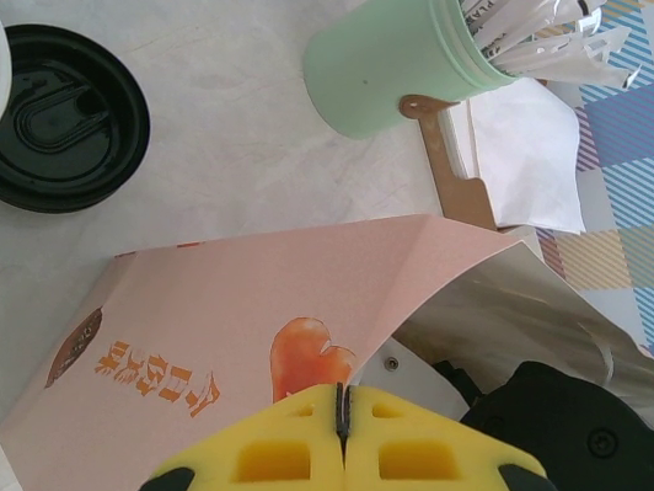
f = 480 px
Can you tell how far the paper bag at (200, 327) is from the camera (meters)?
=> ~0.165m
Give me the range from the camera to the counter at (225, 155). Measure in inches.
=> ~14.1in
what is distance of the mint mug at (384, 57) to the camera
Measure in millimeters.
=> ~352mm
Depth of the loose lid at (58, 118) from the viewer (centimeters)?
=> ~25.7cm
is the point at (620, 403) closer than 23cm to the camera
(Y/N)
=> Y
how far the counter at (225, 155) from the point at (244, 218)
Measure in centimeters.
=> ~4.8cm
